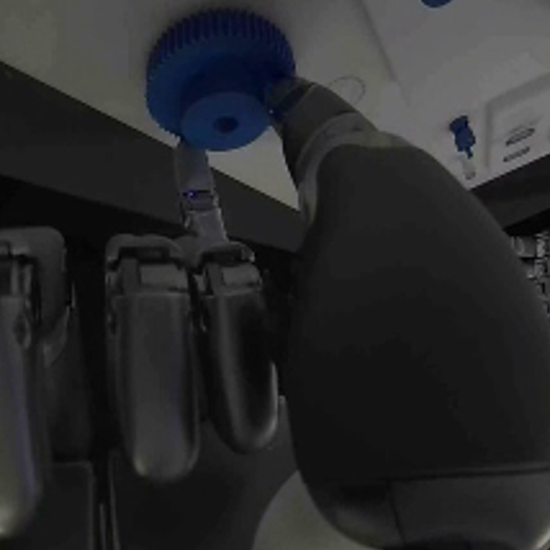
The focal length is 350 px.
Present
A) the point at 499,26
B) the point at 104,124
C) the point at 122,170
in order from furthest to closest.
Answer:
the point at 122,170 > the point at 104,124 > the point at 499,26

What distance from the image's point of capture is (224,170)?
0.208 meters

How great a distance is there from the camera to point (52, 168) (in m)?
0.176

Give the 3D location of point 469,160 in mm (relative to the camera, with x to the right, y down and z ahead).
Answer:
(159, -70, 247)

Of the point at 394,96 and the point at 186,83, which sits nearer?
the point at 186,83

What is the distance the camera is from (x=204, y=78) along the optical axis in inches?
4.23

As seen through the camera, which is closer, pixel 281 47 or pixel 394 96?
pixel 281 47

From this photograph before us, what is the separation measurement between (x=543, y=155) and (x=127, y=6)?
391 mm

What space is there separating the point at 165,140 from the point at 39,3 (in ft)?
0.298

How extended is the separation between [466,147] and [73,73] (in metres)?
0.224

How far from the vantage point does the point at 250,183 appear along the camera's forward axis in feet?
0.755

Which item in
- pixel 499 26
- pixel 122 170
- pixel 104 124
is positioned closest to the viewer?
pixel 499 26

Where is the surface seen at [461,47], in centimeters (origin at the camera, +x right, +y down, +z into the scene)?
(7.6, -7.1, 11.3)

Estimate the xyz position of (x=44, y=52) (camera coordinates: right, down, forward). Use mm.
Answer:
(-86, -62, 99)

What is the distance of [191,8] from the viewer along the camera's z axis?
98mm

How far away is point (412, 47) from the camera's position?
0.364 ft

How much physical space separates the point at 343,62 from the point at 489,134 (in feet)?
0.487

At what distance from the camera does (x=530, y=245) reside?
14.04 inches

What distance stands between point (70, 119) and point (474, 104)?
9.10 inches

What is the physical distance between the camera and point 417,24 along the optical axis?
0.330 ft

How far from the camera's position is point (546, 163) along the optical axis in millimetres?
323

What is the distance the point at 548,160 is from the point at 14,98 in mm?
482

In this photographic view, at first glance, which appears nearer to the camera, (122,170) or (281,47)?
(281,47)
